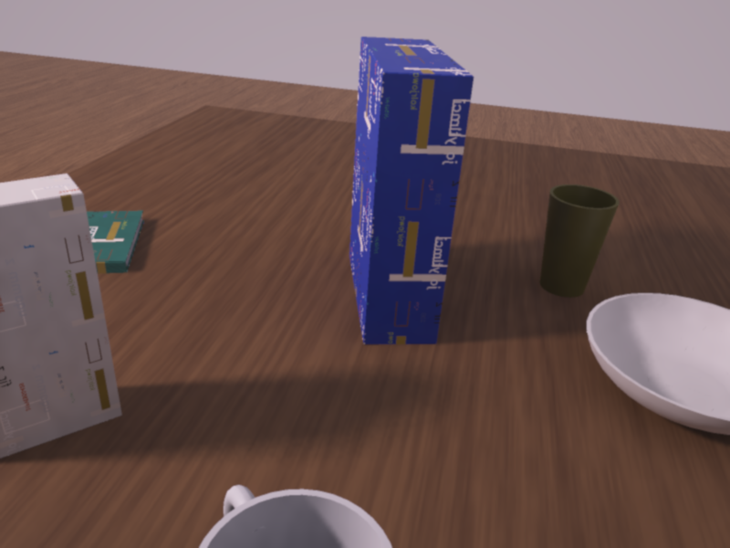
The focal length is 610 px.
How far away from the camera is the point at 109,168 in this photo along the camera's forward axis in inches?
34.70

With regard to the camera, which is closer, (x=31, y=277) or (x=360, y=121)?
(x=31, y=277)

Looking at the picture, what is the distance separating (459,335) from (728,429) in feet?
0.723

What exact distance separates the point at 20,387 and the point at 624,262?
0.620m

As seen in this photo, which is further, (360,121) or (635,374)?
(360,121)

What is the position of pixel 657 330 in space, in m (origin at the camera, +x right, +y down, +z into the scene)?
(0.267, 0.051, 0.556)

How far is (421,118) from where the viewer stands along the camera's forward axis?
0.442 meters

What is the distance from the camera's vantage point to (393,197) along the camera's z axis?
47.0 centimetres

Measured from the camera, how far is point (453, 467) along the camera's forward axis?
16.41 inches

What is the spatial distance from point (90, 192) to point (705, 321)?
2.394 feet

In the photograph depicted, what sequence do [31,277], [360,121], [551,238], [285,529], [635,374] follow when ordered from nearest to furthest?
[285,529], [31,277], [635,374], [360,121], [551,238]

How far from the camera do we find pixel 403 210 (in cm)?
47.6

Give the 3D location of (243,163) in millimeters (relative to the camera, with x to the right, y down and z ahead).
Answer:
(-187, -169, 933)

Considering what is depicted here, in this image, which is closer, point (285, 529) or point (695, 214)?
point (285, 529)

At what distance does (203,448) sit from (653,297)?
41.3 centimetres

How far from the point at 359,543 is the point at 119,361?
1.016 ft

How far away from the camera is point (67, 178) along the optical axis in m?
0.376

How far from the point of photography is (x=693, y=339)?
0.548 metres

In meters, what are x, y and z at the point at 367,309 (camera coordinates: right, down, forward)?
(0.002, 0.030, 0.517)

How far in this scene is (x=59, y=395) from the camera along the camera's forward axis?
15.95 inches

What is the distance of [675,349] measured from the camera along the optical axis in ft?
1.792

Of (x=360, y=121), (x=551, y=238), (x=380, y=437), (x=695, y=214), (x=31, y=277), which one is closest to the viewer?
(x=31, y=277)

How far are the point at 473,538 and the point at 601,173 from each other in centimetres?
77.8
